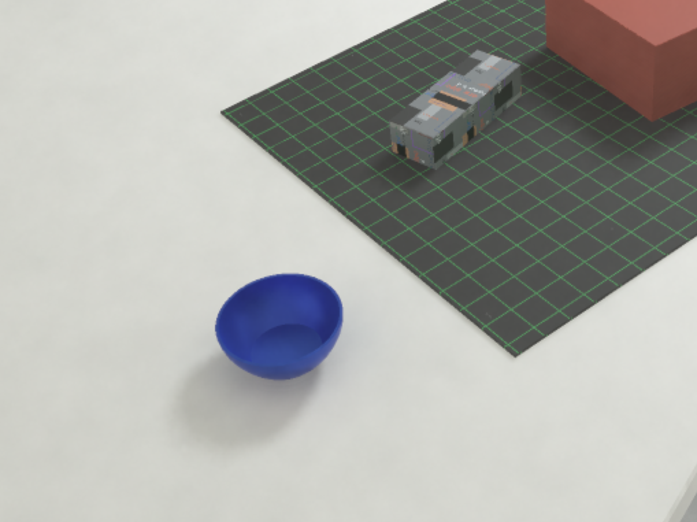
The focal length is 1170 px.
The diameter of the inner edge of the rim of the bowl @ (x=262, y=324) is 3.1 inches.
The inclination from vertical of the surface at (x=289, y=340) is 90°.
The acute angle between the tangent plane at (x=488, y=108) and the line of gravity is 0°.
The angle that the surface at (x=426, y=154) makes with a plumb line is 0°.
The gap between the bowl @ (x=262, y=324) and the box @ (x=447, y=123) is 6.6 inches.
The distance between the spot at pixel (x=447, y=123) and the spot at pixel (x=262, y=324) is 8.7 inches.
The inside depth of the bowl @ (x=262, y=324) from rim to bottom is 1.2 inches.
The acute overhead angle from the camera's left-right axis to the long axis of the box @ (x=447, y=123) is 49°.
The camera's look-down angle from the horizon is 42°.
